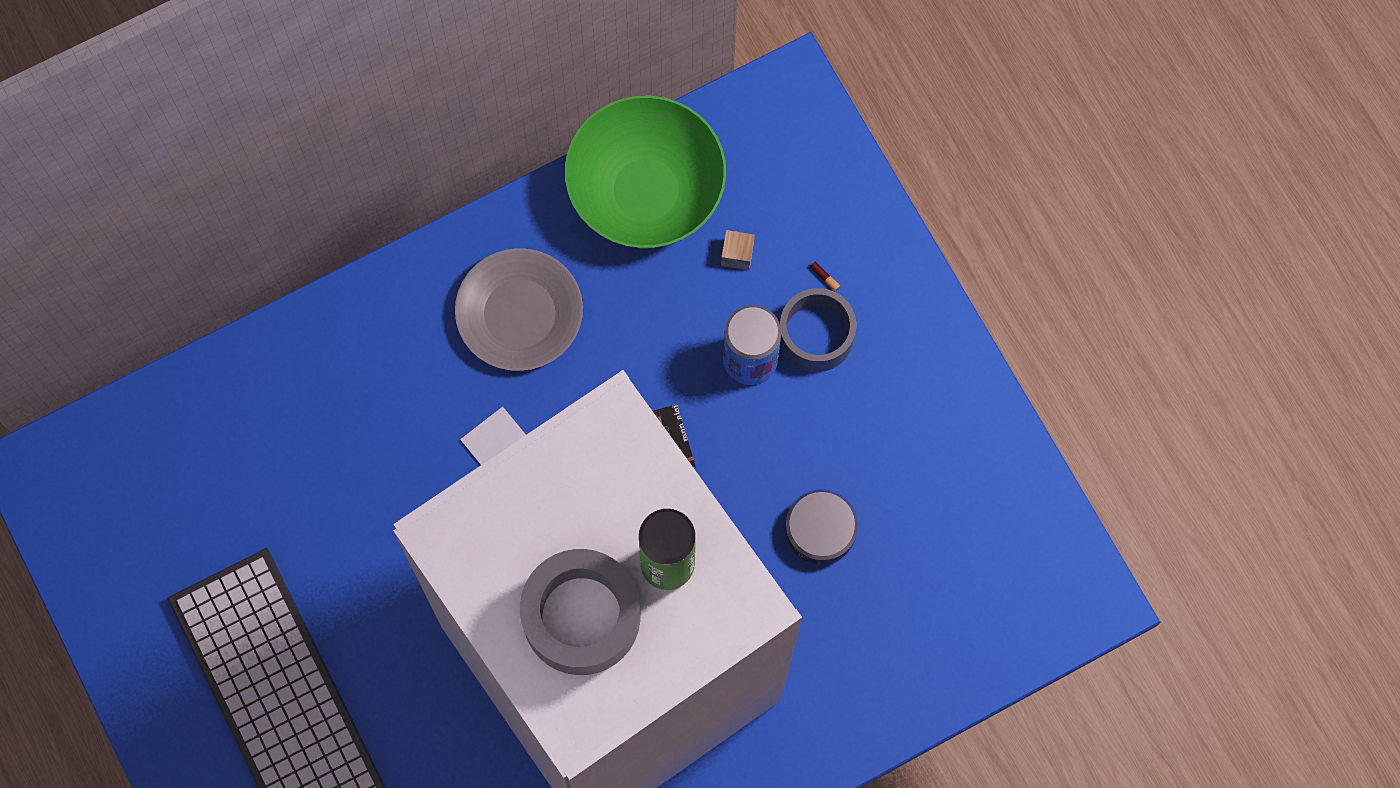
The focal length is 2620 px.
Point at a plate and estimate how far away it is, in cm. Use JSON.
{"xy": [518, 309], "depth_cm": 318.7}
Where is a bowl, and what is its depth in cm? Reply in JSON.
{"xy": [645, 171], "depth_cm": 323.5}
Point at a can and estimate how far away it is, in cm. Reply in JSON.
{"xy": [821, 526], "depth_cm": 308.8}
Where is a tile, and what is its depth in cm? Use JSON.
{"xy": [492, 436], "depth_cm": 314.6}
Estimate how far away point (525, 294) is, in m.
3.192
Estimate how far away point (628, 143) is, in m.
3.234
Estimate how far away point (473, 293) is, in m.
3.182
